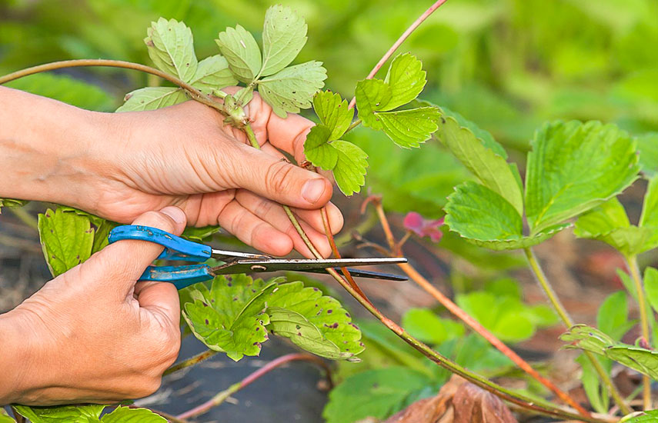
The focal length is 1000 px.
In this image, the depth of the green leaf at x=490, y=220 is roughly 56.2cm.
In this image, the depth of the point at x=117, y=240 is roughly 50.9cm.
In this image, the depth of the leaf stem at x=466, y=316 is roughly 55.4cm.
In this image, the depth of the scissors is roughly 53.0cm.
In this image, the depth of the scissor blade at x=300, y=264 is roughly 51.4cm.
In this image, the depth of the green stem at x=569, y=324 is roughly 57.2cm.
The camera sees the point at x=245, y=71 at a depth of 53.2cm.
